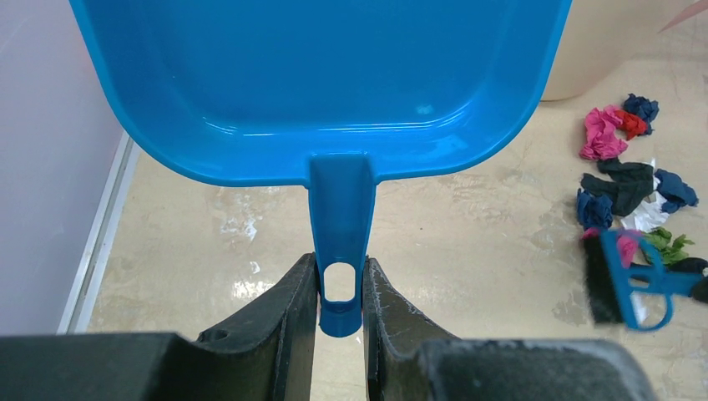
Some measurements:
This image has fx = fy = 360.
Question: Depth estimate for the spot at (423, 96), please. In metres, please. A rough figure will do.
Answer: about 0.12 m

Question: Tell me: the spot at (545, 32) or the spot at (65, 152), which is nearer the camera?
Answer: the spot at (545, 32)

Question: Give an estimate of the distance between the spot at (676, 58) and the spot at (654, 102). In metres, please. A rough figure will do.
Answer: about 0.12 m

Question: Checking: how far is the spot at (676, 58) from my camera right now in metres? A rough figure will do.
Answer: about 0.52 m

Question: depth from camera for the spot at (654, 102)
In metres, please. A rough figure will do.
Answer: about 0.46 m

